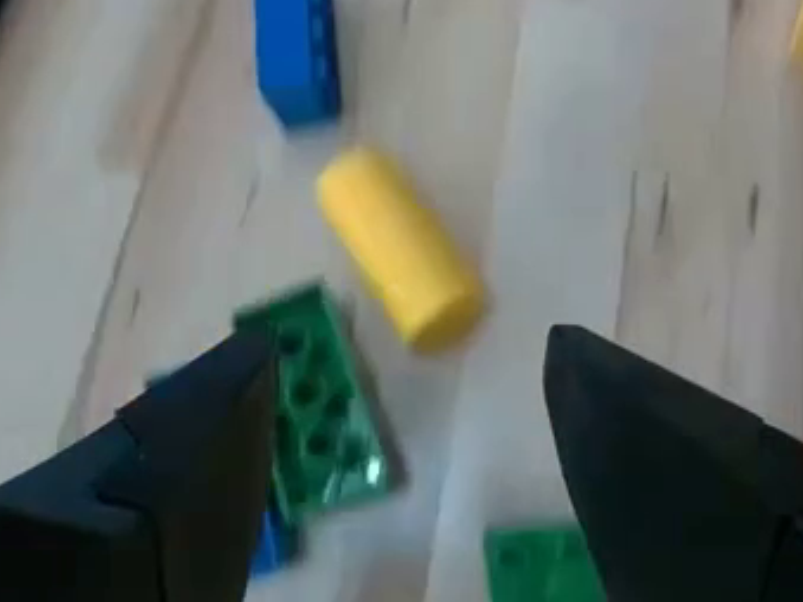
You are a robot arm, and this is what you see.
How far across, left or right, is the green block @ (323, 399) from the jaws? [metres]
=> left by 0.018 metres
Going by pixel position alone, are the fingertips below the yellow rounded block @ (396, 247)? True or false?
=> true
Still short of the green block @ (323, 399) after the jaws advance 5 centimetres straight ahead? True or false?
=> true
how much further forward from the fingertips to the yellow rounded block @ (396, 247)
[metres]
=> about 0.121 metres
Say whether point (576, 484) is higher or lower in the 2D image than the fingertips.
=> lower
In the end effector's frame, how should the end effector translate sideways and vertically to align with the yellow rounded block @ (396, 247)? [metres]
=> right by 0.005 metres / down by 0.031 metres
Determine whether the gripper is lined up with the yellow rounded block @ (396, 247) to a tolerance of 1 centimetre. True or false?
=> false
